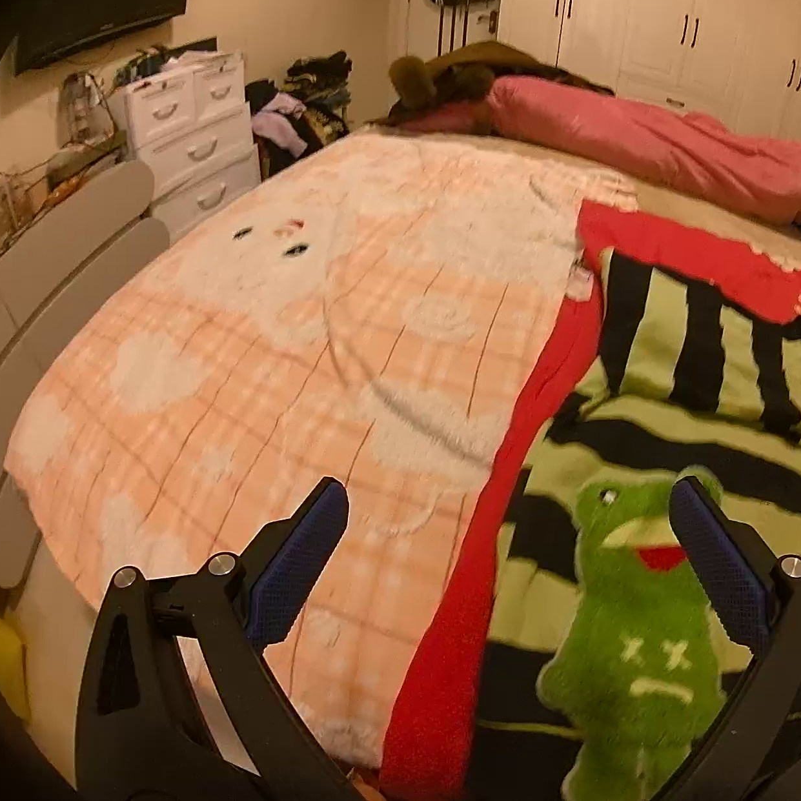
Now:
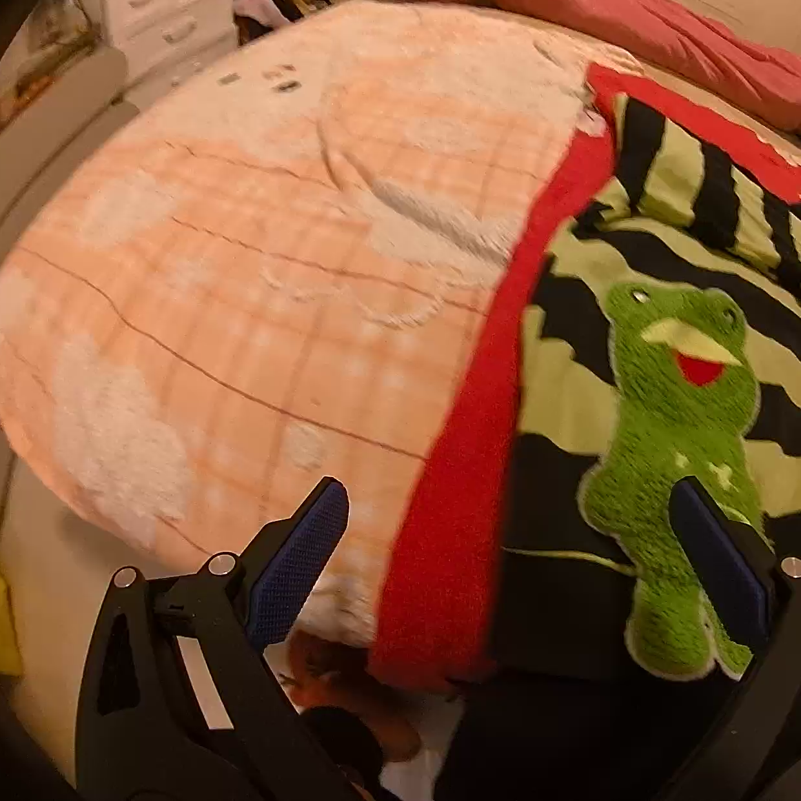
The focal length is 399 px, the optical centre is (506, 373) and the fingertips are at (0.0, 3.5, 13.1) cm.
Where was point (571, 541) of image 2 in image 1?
[530, 716]
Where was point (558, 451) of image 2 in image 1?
[520, 650]
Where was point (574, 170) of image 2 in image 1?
[559, 350]
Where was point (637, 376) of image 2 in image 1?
[598, 576]
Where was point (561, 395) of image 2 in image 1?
[524, 604]
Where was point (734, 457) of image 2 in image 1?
[694, 629]
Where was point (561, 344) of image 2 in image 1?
[526, 562]
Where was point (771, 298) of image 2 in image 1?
[753, 456]
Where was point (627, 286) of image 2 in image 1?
[597, 489]
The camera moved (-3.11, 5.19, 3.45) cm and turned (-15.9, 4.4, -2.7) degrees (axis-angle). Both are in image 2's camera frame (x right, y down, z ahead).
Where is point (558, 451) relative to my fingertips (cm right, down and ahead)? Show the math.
Match in image 1: (520, 650)
Lens distortion: noticeable, but triangulation still works here
Without the rotation = (520, 650) rotated by (15.9, -4.4, 2.7) degrees = (480, 509)
Parallax in x = 480 - 558 = -78 px
Pixels from centre = 480 - 506 = -26 px
Depth = (focal length * move right - pixels from centre * move ahead) / parallax = (399 * (-3.11) - (-26) * 3.45) / (-78) = (-1240.89 - (-89.7)) / (-78) = -1151.19 / (-78) = 14.8 cm
Right of the camera = (x - centre x) * depth / focal length = (558 - 506) * 14.8 / 399 = 1.9 cm
Down from the camera = (y - centre y) * depth / focal length = (451 - 373) * 14.8 / 399 = 2.9 cm
From the fingertips = (right, down, depth) - fingertips = (1.9, 2.9, 14.8) - (0.0, 3.5, 13.1) = (1.9, -0.6, 1.7) cm
Between the fingers? no
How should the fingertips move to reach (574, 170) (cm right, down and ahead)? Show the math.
Match in image 1: (559, 350)
Lens distortion: too large to triangulate
Estimated depth: about 27.8 cm
Right of the camera: about 5.2 cm
Down from the camera: about -15.9 cm
From the fingertips = (right, down, depth) - fingertips = (5.2, -15.9, 27.8) - (0.0, 3.5, 13.1) = (5.2, -19.4, 14.7) cm
Between the fingers? no
